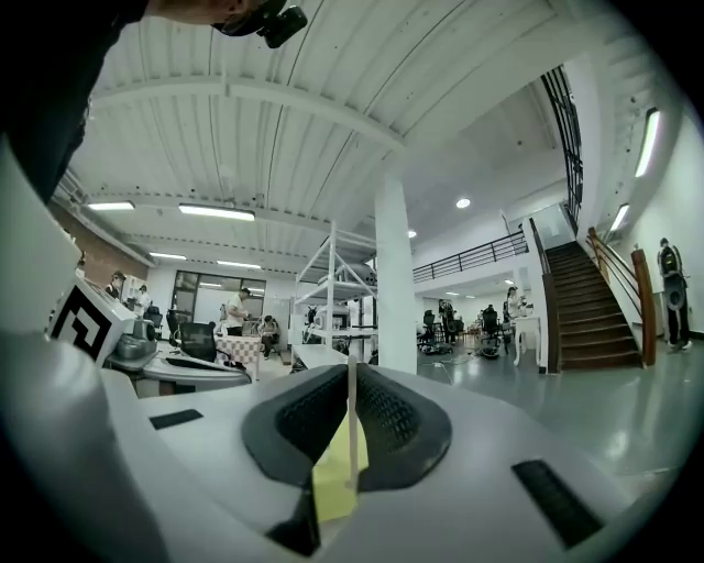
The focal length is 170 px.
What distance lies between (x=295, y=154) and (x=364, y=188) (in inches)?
36.83

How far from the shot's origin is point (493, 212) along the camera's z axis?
5010 mm

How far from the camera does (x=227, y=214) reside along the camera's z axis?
1953mm

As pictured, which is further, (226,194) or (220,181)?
(226,194)

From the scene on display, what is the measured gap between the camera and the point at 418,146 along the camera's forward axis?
1.239 m

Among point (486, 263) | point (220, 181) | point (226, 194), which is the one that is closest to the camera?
point (220, 181)

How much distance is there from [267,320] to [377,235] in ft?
15.361

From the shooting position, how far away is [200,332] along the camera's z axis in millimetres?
1661

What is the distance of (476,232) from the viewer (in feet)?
18.305

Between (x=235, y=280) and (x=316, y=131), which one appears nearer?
(x=316, y=131)

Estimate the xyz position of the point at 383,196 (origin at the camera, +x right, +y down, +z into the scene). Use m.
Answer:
(0.313, -0.879, 1.576)

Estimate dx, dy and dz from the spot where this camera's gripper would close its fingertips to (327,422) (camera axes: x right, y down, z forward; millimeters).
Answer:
(-7, 25, -31)

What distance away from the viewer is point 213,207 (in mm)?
1787

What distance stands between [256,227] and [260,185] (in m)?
1.232

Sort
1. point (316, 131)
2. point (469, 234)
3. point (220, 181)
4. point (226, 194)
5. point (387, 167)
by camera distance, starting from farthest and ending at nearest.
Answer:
point (469, 234) > point (226, 194) > point (220, 181) > point (387, 167) > point (316, 131)

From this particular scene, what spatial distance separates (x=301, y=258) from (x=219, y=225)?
2.308 m

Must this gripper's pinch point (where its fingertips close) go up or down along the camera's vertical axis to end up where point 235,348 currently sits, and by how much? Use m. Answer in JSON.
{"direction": "down", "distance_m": 0.917}

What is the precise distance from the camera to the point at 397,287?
1333mm

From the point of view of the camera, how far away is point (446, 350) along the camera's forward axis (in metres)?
3.508

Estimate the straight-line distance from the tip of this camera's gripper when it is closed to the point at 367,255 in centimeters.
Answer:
183.5

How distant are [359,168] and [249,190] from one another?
63.60 inches

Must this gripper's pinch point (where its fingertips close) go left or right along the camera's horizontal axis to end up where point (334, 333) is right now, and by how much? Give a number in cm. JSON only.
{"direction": "left", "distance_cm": 13.1}

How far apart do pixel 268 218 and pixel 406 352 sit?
2748 millimetres

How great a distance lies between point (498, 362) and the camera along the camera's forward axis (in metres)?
2.137

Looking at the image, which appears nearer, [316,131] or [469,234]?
[316,131]

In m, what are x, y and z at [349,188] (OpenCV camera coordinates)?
(-0.047, -1.304, 2.135)

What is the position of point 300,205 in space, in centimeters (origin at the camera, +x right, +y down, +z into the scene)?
(-83.0, -123.8, 246.5)
